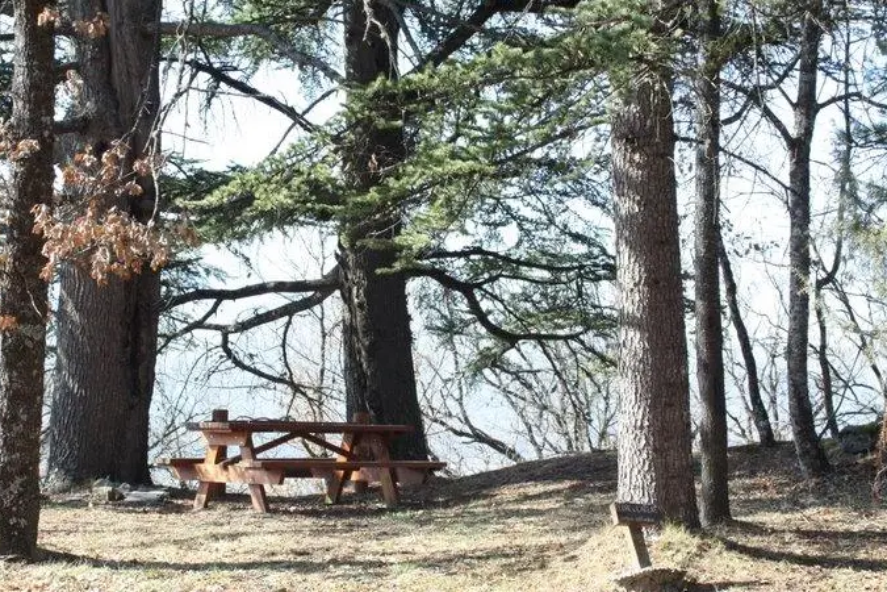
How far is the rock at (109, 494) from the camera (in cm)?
1249.2
